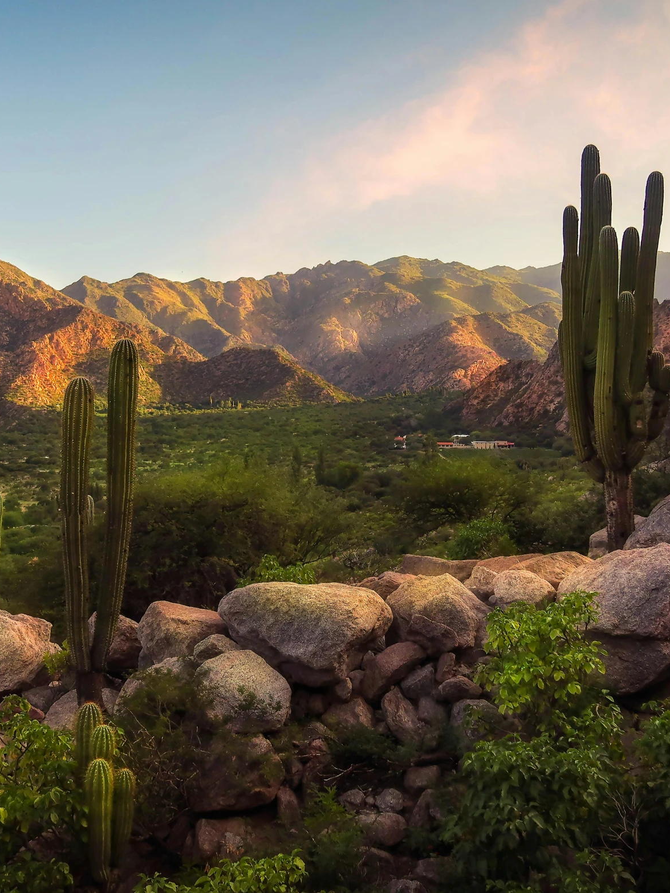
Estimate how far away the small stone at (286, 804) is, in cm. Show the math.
Endpoints: (284, 784), (290, 829)
Actual size ≈ 37.4 cm
Size in pixels = sqrt((290 - 284)^2 + (829 - 784)^2) = 45 px
Focal length ≈ 640 px
Depth = focal length * actual size / size in pixels = 640 * 37.4 / 45 = 531.9 cm
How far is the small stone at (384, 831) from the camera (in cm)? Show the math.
Endpoints: (358, 824), (406, 824)
Actual size ≈ 36.7 cm
Size in pixels = 406 - 358 = 48 px
Depth = focal length * actual size / size in pixels = 640 * 36.7 / 48 = 489.3 cm
